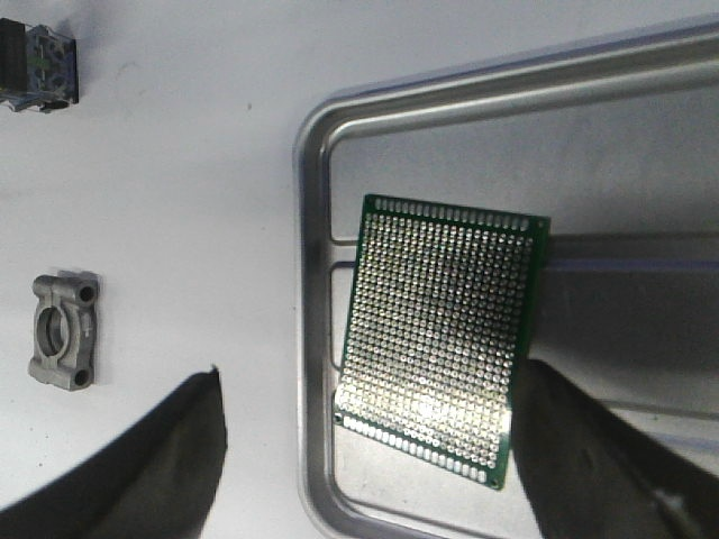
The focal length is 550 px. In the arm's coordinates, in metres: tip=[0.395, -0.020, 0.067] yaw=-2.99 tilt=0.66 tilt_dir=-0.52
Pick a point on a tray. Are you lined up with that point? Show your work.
Tray: pixel (595, 137)
Going straight down, the gripper lands at: (471, 367)
Offset right in the picture ≈ 0.037 m
Offset up in the picture ≈ 0.063 m
Picture right, in the arm's axes = (cos(yaw), sin(yaw)) = (cos(-2.99), sin(-2.99)) = (-0.989, -0.151)
Picture up, in the arm's axes = (-sin(yaw), cos(yaw)) = (0.151, -0.989)
Move = offset right × picture right + offset up × picture up = 0.037 × (-0.989, -0.151) + 0.063 × (0.151, -0.989) = (-0.027, -0.068) m
Goal = tip + move = (0.395, -0.020) + (-0.027, -0.068) = (0.368, -0.088) m
Distance to move = √((-0.027)² + (-0.068)²) = 0.073 m
Lined up (within 0.02 m)? 0.073 ≥ 0.02, so no
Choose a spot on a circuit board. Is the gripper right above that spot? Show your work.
Circuit board: pixel (445, 283)
Going straight down, the gripper lands at: (471, 367)
Offset right in the picture ≈ -0.007 m
Offset up in the picture ≈ 0.025 m
Picture right, in the arm's axes = (cos(yaw), sin(yaw)) = (cos(-2.99), sin(-2.99)) = (-0.989, -0.151)
Picture up, in the arm's axes = (-sin(yaw), cos(yaw)) = (0.151, -0.989)
Move = offset right × picture right + offset up × picture up = -0.007 × (-0.989, -0.151) + 0.025 × (0.151, -0.989) = (0.011, -0.024) m
Goal = tip + move = (0.395, -0.020) + (0.011, -0.024) = (0.406, -0.044) m
Distance to move = √(0.011² + (-0.024)²) = 0.026 m
Lined up (within 0.02 m)? 0.026 ≥ 0.02, so no
